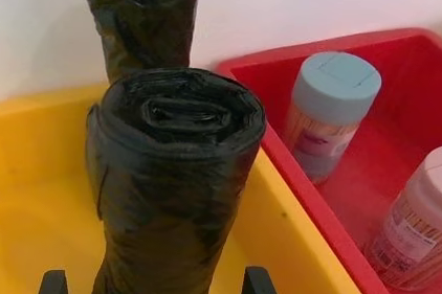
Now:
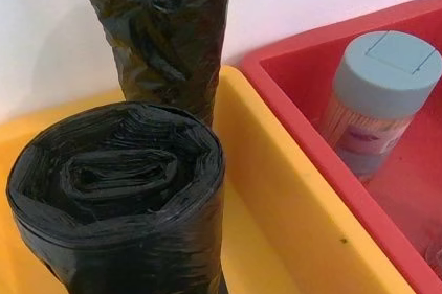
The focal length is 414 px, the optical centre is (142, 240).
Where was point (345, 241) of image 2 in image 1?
[285, 215]
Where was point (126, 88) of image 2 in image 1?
[110, 72]
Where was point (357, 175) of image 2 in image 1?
[311, 176]
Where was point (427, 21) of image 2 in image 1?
[376, 50]
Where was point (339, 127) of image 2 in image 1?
[296, 131]
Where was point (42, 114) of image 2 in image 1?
[36, 97]
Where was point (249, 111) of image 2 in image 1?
hidden
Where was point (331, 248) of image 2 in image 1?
[276, 224]
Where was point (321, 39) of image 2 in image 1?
[284, 55]
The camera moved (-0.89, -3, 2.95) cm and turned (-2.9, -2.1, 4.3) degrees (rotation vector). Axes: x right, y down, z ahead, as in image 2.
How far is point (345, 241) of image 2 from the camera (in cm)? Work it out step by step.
Same point in image 1: (285, 215)
Lens distortion: small
Corrected for the turn = (285, 215) rotated by (2.9, 2.1, -4.3) degrees = (300, 182)
Disparity in y = 182 - 241 = -59 px
Pixels from centre = 182 - 240 = -58 px
Depth = (focal length * move down - pixels from centre * move ahead) / disparity = (414 * (-3) - (-58) * 2.95) / (-59) = (-1242 - (-171.1)) / (-59) = -1070.9 / (-59) = 18.2 cm
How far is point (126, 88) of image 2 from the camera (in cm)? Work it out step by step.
Same point in image 1: (110, 72)
Lens distortion: small
Corrected for the turn = (110, 72) rotated by (2.9, 2.1, -4.3) degrees = (111, 50)
Disparity in y = 50 - 88 = -38 px
Pixels from centre = 50 - 240 = -190 px
Depth = (focal length * move down - pixels from centre * move ahead) / disparity = (414 * (-3) - (-190) * 2.95) / (-38) = (-1242 - (-560.5)) / (-38) = -681.5 / (-38) = 17.9 cm
